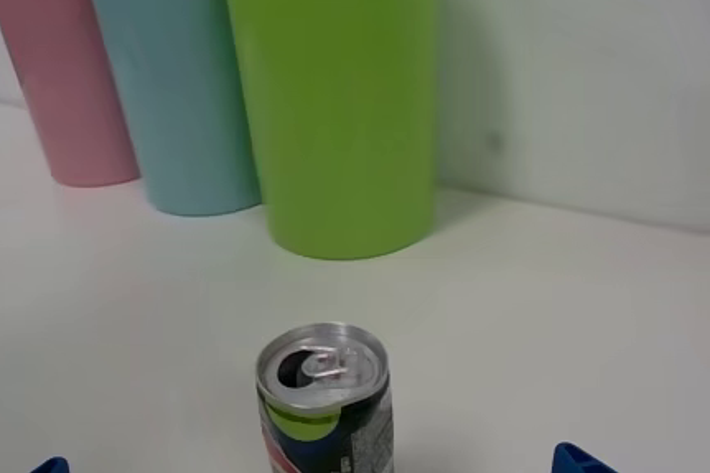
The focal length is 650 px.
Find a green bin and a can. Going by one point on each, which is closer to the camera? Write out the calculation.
Green bin: at (340, 94), depth ≈ 45.4 cm
Can: at (330, 445), depth ≈ 24.1 cm
Compare the depths: 24.1 < 45.4
Closer to the camera: can
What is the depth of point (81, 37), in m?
0.618
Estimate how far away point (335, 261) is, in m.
0.523
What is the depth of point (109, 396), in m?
0.407
